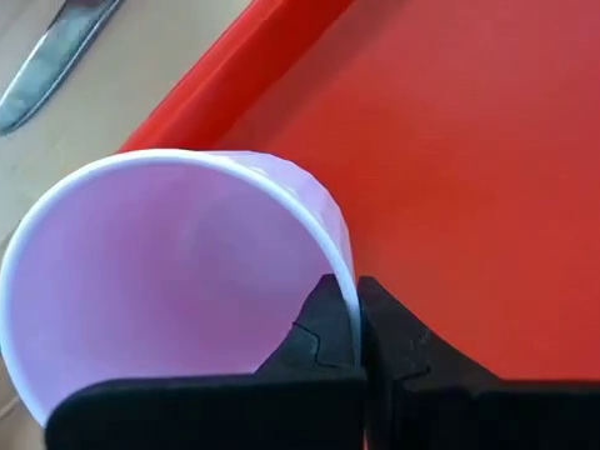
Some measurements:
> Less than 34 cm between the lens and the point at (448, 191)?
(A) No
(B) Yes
B
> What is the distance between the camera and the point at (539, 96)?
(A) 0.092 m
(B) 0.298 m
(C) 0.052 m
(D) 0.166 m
D
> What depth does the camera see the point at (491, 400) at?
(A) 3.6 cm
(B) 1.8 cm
A
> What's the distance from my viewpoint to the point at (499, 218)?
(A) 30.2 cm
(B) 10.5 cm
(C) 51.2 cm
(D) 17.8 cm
D
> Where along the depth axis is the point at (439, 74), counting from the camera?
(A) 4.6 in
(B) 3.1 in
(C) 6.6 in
C
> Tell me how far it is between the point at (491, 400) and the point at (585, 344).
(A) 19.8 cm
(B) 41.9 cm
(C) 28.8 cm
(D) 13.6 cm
A
